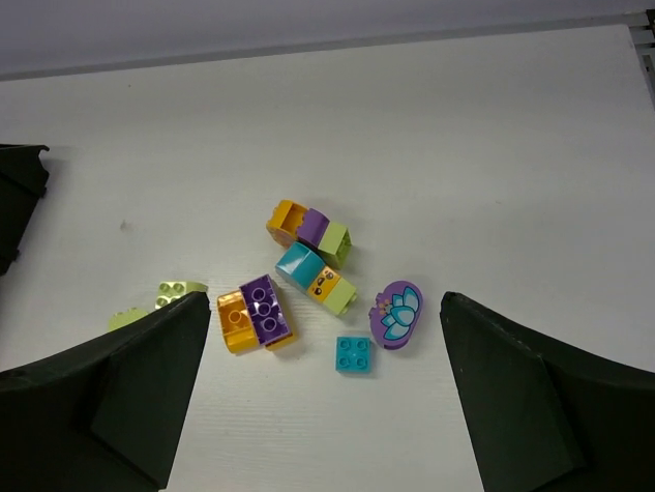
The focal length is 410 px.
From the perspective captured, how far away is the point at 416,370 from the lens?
38.7 centimetres

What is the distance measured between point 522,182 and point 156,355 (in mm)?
432

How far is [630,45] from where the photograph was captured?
487 mm

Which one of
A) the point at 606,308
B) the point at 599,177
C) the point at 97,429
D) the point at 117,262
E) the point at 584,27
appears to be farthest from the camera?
the point at 584,27

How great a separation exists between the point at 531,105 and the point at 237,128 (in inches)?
14.13

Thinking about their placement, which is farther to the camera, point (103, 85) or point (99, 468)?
point (103, 85)

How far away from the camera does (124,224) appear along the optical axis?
1.629ft

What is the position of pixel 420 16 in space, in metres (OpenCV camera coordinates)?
(0.127, -0.312, 0.549)

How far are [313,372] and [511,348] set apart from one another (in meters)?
0.33

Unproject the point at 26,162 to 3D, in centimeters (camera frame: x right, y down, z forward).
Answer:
(-37.7, -10.5, 49.9)

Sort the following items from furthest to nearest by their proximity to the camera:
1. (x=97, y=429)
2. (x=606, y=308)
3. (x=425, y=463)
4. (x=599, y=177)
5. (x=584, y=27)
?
(x=584, y=27), (x=599, y=177), (x=606, y=308), (x=425, y=463), (x=97, y=429)

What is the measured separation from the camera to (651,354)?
36.3cm

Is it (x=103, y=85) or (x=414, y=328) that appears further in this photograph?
(x=103, y=85)

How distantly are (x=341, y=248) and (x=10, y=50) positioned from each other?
25.19 inches

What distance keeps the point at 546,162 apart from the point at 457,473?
329mm

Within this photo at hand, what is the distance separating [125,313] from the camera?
43.4 centimetres

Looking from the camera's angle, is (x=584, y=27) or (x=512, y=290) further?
(x=584, y=27)

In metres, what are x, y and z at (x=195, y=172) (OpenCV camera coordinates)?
(-0.167, -0.093, 0.510)

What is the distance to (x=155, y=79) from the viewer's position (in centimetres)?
58.2

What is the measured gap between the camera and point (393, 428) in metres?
0.37

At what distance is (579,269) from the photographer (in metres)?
0.40

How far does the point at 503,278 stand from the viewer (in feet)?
1.33

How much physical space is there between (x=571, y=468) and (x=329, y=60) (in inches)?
21.97
